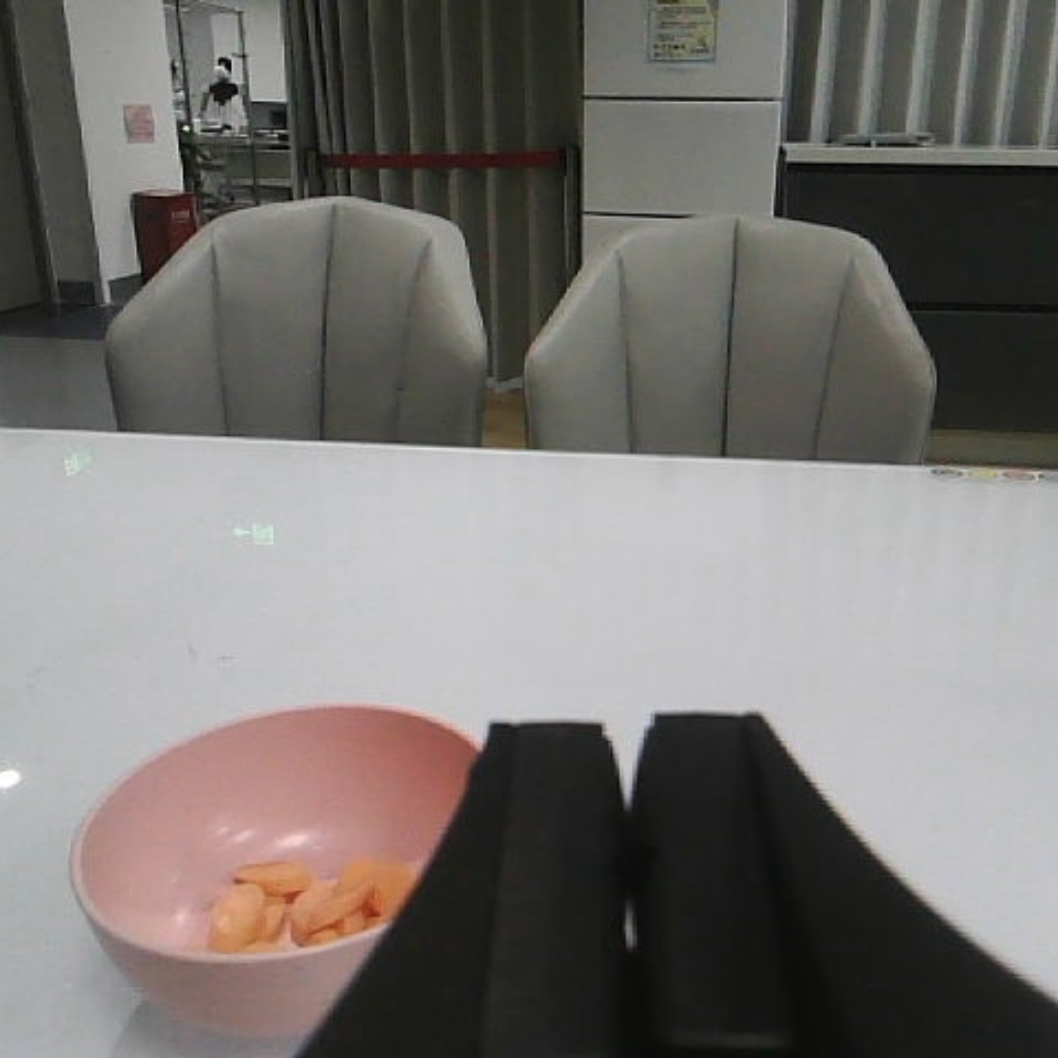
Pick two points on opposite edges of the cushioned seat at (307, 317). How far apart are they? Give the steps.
Physical span ≈ 44.1 cm
Edges: (123, 310), (482, 325)
Apparent span = √((482 - 123)² + (325 - 310)²) = 359 px
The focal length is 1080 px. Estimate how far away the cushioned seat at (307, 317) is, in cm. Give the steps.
Depth = focal length · physical span / apparent span = 1080 · 44.1 / 359 = 132.7 cm
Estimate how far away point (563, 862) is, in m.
0.09
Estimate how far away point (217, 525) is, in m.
0.76
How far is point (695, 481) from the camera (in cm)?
86.3
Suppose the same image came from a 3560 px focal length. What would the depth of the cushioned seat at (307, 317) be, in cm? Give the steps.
Depth = focal length · physical span / apparent span = 3560 · 44.1 / 359 = 437.3 cm
